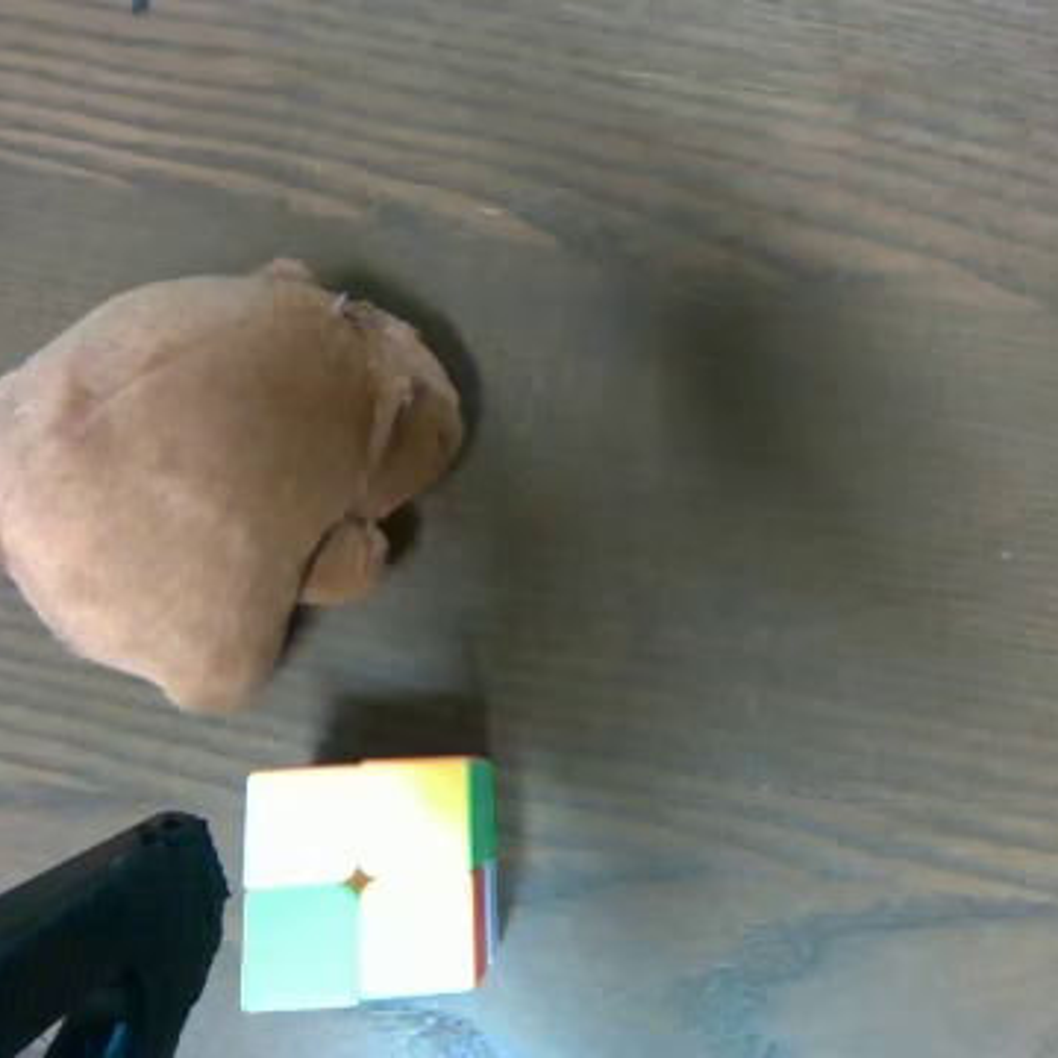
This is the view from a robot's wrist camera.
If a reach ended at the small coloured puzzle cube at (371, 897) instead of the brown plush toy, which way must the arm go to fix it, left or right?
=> left
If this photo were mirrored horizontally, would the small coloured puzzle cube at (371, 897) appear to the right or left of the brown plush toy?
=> left
